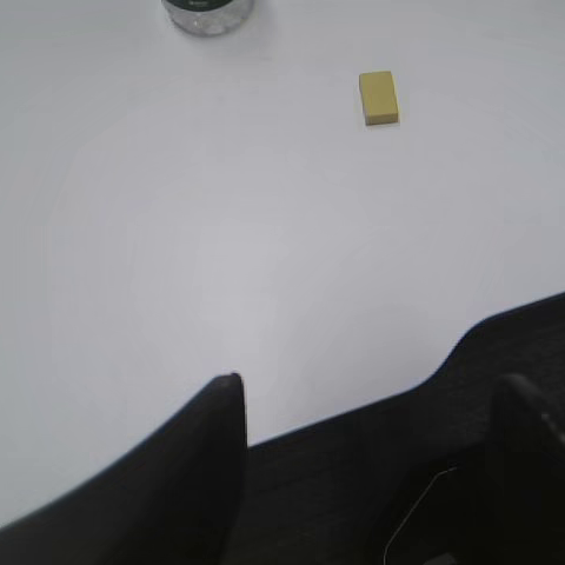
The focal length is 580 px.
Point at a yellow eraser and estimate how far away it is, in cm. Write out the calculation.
Position in the image: (378, 85)
Edges: (374, 71), (383, 122)
Apparent size = √((383 - 374)² + (122 - 71)²) = 52 px
Real size ≈ 3.5 cm
Depth = focal length · real size / apparent size = 580 · 3.5 / 52 = 39.0 cm
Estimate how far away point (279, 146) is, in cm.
36.9
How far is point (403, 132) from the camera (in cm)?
37.5
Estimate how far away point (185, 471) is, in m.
0.085
